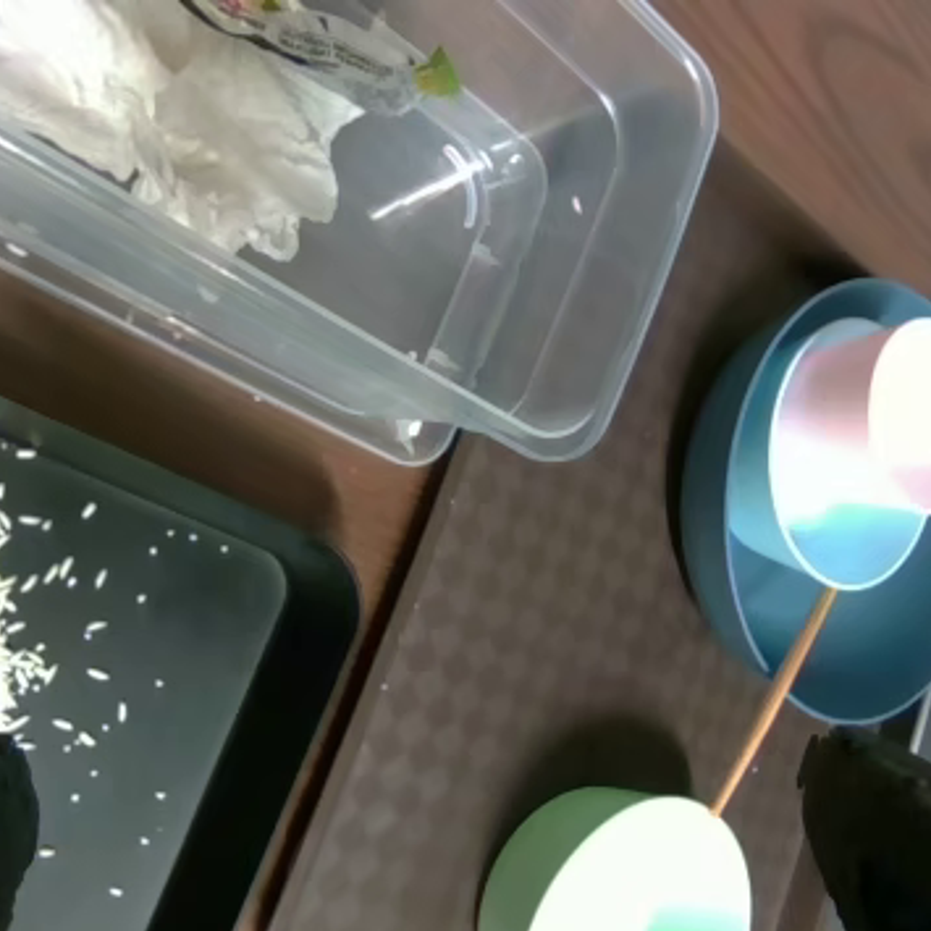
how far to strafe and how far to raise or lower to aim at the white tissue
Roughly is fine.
Aligning the claw with the white tissue in the gripper's frame takes 0.06 m left and 0.06 m up.
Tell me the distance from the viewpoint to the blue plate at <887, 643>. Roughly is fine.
In camera coordinates, the blue plate at <887, 643> has a depth of 0.43 m.
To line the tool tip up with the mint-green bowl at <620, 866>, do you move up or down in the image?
In the gripper's camera frame, the direction toward the mint-green bowl is down.
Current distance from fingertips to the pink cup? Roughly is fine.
From the end effector fingertips to the pink cup it is 0.29 m.
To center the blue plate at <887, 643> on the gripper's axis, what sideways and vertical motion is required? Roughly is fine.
In gripper coordinates, pointing the fingers straight at the blue plate at <887, 643> calls for a shift of 0.24 m right and 0.19 m down.
